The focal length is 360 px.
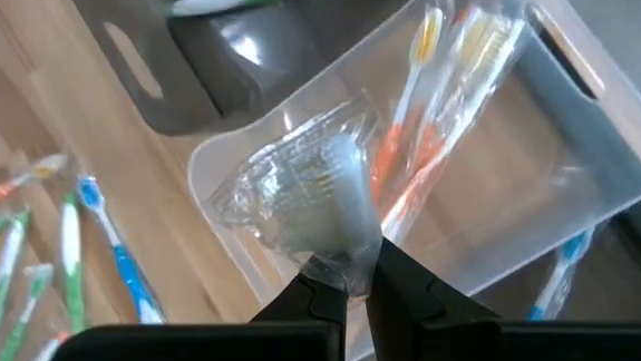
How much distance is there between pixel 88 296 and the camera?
0.310 m

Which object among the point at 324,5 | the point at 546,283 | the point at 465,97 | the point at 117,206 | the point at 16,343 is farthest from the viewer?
the point at 16,343

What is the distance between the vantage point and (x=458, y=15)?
0.576ft

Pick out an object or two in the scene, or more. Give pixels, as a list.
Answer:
- wrapped toothbrush (317,201)

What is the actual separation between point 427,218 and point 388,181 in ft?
0.155

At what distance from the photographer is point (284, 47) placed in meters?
0.259

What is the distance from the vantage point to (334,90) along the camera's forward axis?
0.252 m

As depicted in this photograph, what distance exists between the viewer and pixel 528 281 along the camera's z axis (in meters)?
0.228

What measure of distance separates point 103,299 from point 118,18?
0.235 m

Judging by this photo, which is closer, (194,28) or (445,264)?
(445,264)

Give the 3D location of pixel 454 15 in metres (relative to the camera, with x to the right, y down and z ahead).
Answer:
(0.066, -0.081, 0.176)

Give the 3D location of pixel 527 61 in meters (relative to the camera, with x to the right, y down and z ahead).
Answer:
(0.121, -0.069, 0.209)

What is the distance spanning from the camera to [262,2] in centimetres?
25.9

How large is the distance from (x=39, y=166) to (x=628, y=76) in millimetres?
445

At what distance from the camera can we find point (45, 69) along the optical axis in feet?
1.020

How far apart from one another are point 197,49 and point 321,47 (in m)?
0.098

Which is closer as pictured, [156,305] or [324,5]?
[324,5]

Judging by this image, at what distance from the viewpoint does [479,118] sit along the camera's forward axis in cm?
22.8
